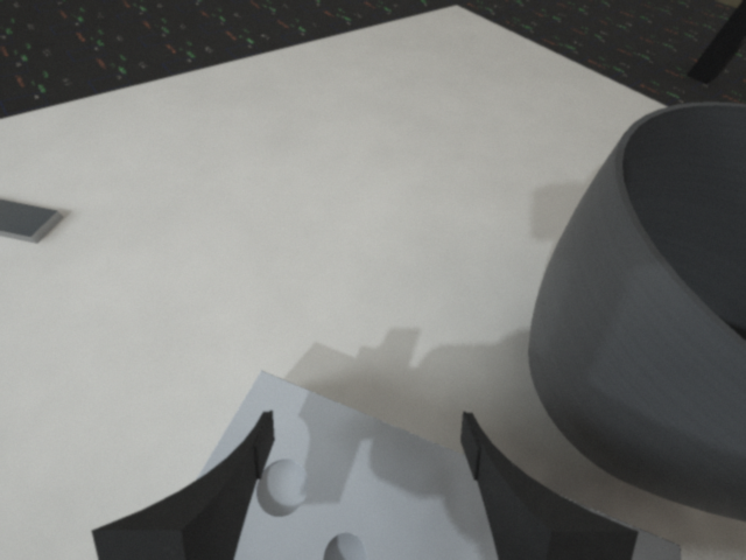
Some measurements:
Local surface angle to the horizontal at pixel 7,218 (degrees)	0°
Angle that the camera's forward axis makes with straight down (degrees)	36°
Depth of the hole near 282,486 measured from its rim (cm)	0.5 cm
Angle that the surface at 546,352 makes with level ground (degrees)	77°
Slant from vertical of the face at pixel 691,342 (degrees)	1°
